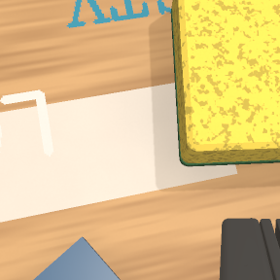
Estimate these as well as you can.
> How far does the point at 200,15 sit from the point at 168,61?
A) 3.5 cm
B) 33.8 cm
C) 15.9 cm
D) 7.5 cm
A
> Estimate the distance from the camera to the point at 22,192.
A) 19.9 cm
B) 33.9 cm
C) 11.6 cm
A
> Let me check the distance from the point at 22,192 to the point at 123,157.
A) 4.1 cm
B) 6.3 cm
A
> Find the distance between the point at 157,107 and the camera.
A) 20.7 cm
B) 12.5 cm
A
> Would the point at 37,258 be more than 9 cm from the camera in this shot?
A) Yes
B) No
A
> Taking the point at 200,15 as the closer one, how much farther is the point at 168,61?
3.1 cm
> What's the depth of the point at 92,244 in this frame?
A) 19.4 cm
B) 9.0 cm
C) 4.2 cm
A
